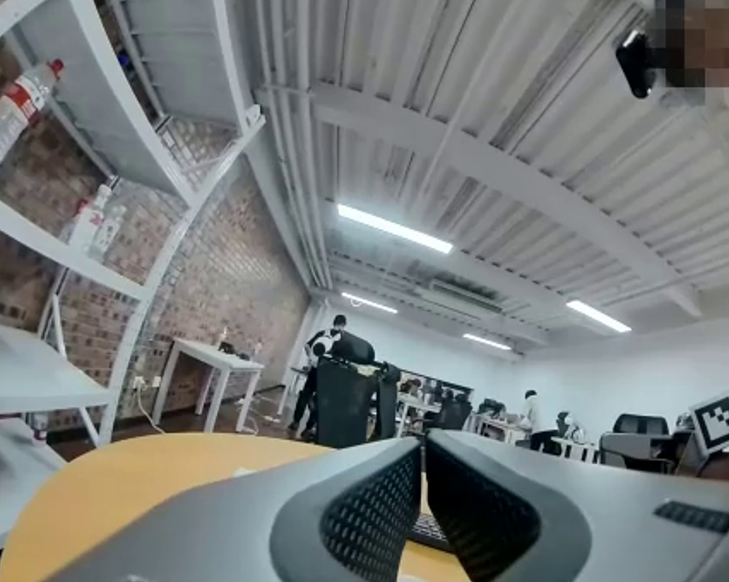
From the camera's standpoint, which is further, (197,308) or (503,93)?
(197,308)

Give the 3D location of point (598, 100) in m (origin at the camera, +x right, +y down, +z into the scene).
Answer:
(1.347, -1.247, 0.993)

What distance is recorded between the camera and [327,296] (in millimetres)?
4515

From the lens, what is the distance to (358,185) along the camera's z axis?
2.778 meters

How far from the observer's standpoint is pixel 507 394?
3.838m

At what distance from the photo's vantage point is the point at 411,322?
4.320 m

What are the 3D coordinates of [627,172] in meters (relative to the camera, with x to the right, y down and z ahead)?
(1.885, -0.965, 1.233)

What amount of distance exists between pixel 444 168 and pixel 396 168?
465 millimetres

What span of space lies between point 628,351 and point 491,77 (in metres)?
4.002

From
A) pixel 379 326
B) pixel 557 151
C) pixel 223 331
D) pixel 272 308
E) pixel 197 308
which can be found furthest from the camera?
pixel 379 326

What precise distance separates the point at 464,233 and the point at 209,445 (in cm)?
297.3

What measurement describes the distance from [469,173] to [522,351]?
3767 millimetres

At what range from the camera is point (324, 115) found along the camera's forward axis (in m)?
1.765

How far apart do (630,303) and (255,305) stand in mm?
4920

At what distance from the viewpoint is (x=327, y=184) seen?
292.8 cm

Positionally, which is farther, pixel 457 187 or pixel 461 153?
pixel 457 187

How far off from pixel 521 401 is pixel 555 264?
265.0 cm

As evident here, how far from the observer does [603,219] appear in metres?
1.599

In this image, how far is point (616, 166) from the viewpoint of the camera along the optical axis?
1.257 metres

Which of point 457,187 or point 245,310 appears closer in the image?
point 457,187

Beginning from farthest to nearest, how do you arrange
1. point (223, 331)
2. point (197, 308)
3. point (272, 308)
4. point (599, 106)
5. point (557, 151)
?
point (272, 308) → point (223, 331) → point (197, 308) → point (557, 151) → point (599, 106)

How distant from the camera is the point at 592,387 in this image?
9.176ft

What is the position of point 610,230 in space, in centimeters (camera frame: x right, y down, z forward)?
(208.5, -59.0, 160.3)
